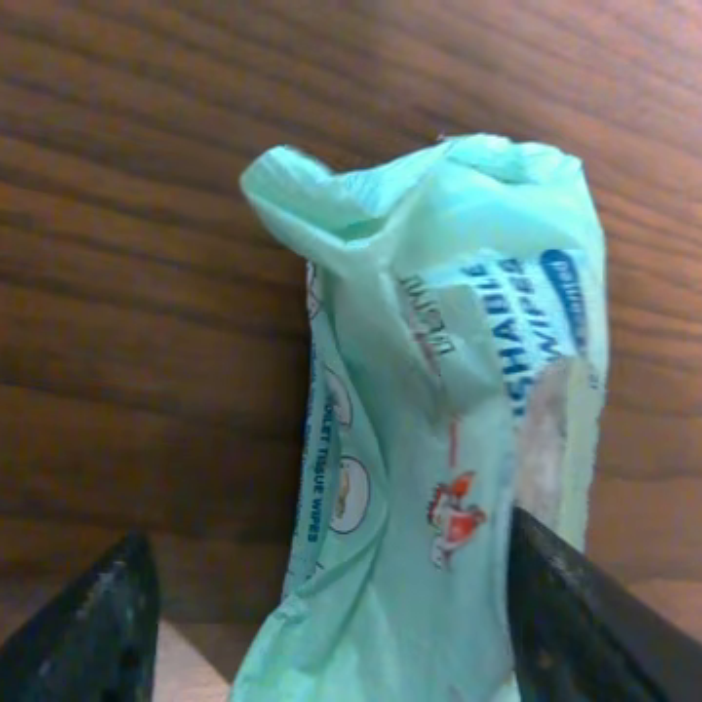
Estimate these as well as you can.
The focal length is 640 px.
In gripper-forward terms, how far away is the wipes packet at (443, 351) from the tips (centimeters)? 0.5
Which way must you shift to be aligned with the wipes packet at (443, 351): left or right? right
